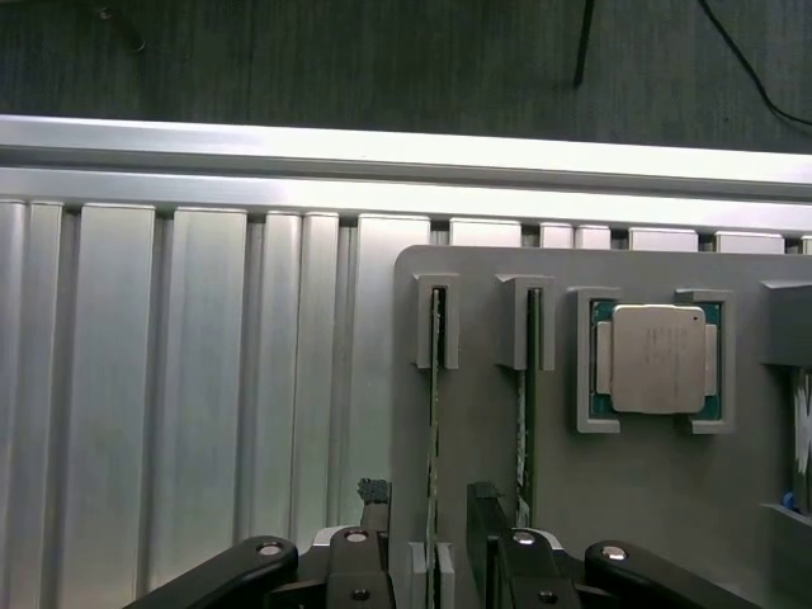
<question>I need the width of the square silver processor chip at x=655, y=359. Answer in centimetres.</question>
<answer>Around 3.8 centimetres across.</answer>
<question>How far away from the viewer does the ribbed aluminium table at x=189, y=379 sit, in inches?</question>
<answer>The depth is 8.3 inches.</answer>
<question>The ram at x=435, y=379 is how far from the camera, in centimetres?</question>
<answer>It's roughly 18.5 centimetres from the lens.</answer>
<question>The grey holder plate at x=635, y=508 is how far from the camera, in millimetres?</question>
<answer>208 millimetres from the camera.</answer>
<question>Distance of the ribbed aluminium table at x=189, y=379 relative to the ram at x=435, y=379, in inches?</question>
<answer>Straight line: 4.2 inches.</answer>
